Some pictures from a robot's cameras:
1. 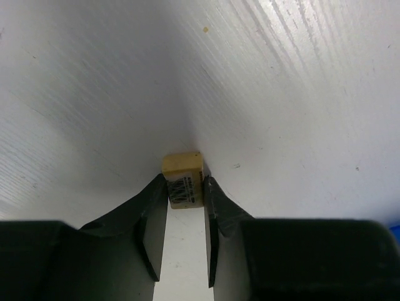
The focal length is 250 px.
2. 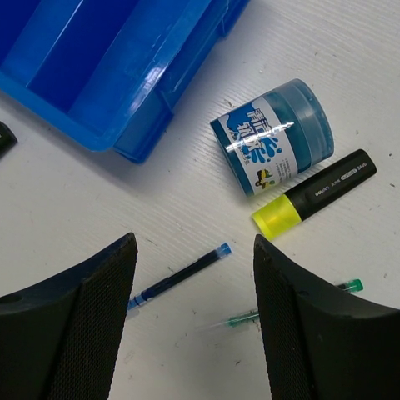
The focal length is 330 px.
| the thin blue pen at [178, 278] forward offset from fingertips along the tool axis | 2 inches. |
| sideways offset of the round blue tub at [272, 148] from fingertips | 2 inches to the right. |
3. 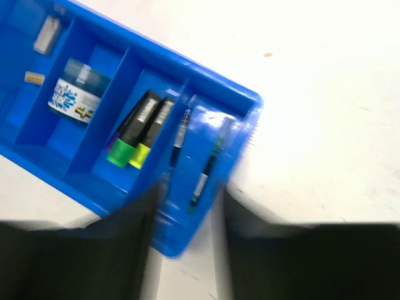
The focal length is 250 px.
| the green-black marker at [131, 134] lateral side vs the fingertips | Left. |
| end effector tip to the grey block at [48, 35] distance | 14 inches. |
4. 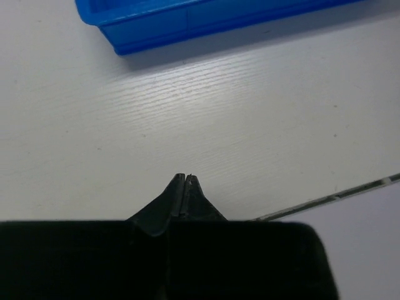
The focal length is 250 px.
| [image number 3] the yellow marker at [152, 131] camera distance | 13 inches. |
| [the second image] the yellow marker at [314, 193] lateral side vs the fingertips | Right. |
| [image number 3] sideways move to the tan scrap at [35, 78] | 9 inches to the left. |
